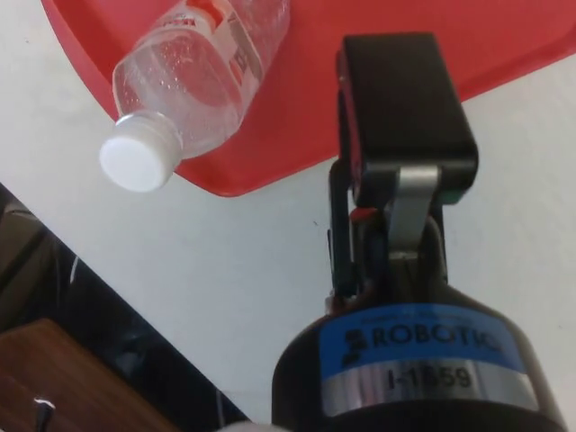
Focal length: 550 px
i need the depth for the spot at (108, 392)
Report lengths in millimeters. 912 millimeters
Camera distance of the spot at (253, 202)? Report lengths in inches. 21.5 inches
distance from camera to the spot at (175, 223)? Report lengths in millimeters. 585 millimeters
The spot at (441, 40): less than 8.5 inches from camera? No
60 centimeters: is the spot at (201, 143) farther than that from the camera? No
